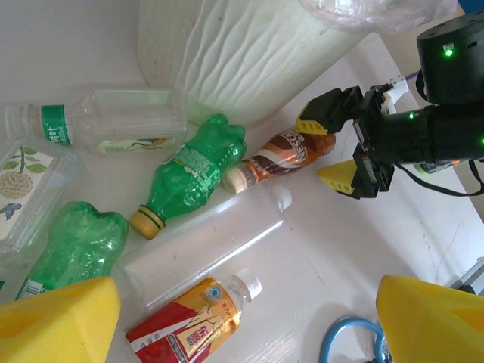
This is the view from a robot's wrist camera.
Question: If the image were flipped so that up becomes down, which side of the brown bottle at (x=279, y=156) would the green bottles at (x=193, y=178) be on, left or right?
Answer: left

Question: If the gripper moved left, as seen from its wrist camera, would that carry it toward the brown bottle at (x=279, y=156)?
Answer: no

